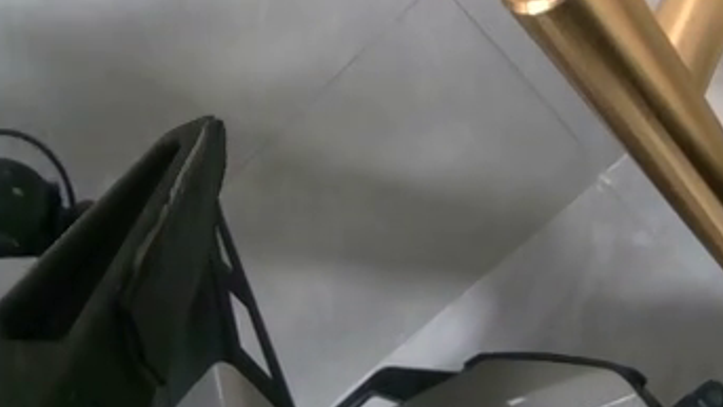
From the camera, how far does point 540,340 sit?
2.917 ft

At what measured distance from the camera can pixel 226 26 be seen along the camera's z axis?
0.662 meters

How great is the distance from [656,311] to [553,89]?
28.7 centimetres

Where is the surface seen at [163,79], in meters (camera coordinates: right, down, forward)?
(-0.189, -0.121, 0.685)

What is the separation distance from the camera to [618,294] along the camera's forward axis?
2.720 ft

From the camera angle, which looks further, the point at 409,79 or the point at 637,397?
the point at 409,79

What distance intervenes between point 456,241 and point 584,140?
218 mm

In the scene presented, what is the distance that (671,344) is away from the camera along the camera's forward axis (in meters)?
0.757

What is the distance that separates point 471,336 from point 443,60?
1.393 feet

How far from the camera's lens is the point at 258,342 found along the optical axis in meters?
0.541

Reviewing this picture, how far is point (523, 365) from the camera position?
626 millimetres

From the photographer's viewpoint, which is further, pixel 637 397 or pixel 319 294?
pixel 319 294

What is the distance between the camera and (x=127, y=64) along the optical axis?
0.668 m

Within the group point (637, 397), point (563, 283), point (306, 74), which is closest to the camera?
point (637, 397)

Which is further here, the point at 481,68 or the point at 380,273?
the point at 380,273

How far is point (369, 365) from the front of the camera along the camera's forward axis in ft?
3.518

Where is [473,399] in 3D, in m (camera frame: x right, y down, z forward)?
(0.103, 0.178, 0.637)

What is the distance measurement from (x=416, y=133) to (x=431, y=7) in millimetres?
158

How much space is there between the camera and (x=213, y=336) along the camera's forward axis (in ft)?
1.679

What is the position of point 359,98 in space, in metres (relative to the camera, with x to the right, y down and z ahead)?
(-0.001, -0.114, 0.744)

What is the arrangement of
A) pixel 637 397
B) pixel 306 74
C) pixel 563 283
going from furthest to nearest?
pixel 563 283
pixel 306 74
pixel 637 397

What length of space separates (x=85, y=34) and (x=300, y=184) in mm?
274

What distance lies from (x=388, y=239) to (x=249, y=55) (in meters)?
0.319
